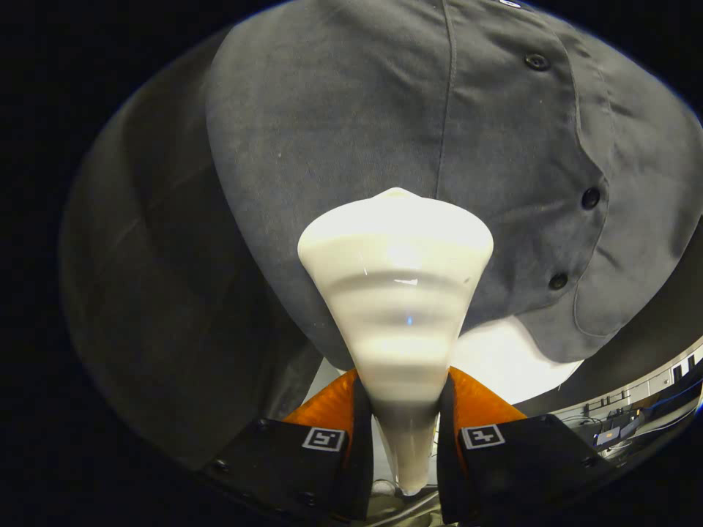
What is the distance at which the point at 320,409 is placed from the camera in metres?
0.097

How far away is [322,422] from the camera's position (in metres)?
0.085

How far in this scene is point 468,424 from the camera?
7.0 cm

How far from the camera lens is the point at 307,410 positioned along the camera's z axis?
9.6cm

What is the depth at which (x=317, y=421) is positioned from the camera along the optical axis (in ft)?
0.282

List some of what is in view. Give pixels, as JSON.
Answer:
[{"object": "dark booth wall", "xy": [149, 293]}, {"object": "hanging dark grey shirt", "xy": [340, 132]}, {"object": "white garment steamer", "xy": [395, 293]}]
